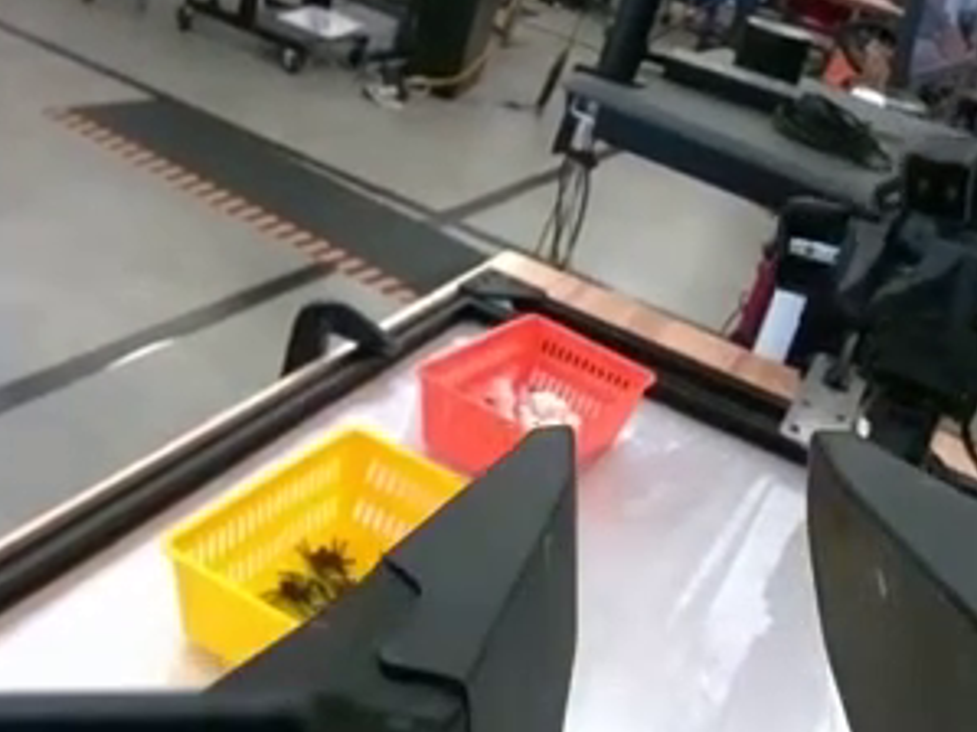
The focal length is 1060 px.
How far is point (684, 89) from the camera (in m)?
1.318
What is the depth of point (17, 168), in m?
2.975
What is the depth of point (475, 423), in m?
0.681
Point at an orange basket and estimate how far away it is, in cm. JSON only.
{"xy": [530, 357], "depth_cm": 81.0}
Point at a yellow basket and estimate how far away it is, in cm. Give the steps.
Position in the image: (354, 491)
Edges: (182, 615), (415, 459)
Size in pixels = √((415 − 182)² + (615 − 459)²) = 280 px
Actual size ≈ 15.2 cm
Depth = focal length × actual size ÷ size in pixels = 1060 × 15.2 ÷ 280 = 57.5 cm
